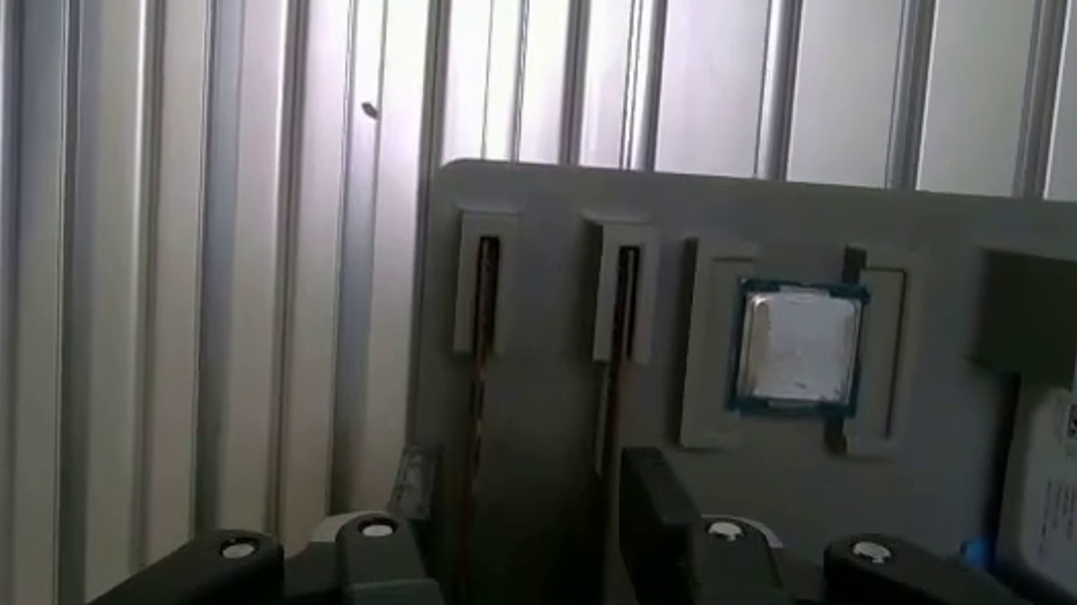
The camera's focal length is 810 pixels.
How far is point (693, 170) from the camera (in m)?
0.232
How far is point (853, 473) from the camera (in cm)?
23.4
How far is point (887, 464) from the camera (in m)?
0.234
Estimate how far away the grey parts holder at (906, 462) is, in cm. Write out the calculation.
Real span: about 17.3 cm
Edges: (414, 412), (1005, 454)
Span in pixels = sqrt((1005 - 414)^2 + (454 - 412)^2) = 592 px
Depth = focal length * real span / span in pixels = 810 * 17.3 / 592 = 23.7 cm
